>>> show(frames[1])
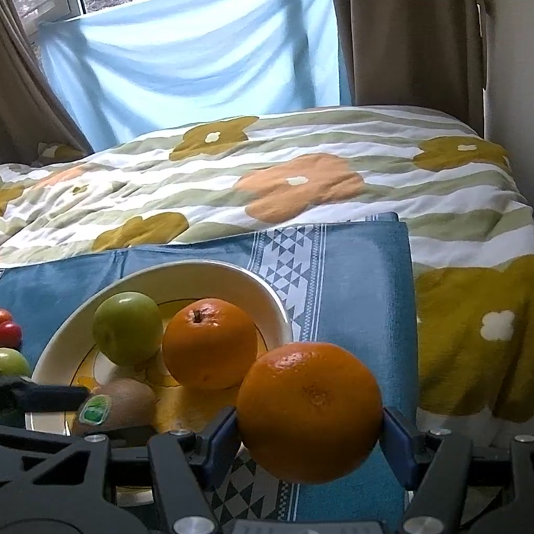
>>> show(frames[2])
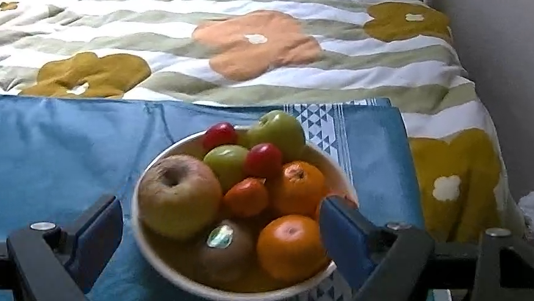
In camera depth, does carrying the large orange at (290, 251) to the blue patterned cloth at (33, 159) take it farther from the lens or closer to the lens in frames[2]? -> farther
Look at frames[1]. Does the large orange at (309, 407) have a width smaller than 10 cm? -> Yes.
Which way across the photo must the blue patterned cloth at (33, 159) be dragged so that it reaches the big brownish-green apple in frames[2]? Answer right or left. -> right
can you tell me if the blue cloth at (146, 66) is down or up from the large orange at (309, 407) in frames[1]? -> up
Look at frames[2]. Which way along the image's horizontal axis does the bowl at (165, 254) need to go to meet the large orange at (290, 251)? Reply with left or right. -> right
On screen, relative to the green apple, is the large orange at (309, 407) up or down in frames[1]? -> down
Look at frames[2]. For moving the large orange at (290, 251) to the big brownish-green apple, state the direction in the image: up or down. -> up
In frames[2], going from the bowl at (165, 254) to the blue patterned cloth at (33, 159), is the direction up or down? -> up
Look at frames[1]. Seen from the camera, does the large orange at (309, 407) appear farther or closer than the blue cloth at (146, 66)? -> closer
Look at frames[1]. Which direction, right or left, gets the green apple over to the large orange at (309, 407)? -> right
